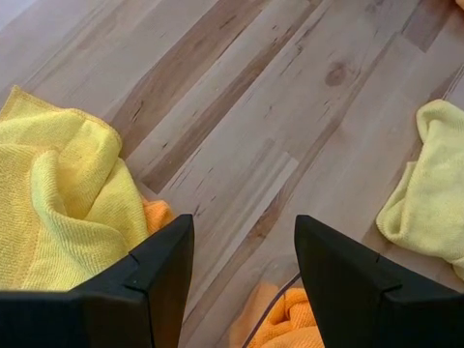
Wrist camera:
Q1. Under 0.2 m from my fingertips to the yellow towel at <448, 214>?
A1. No

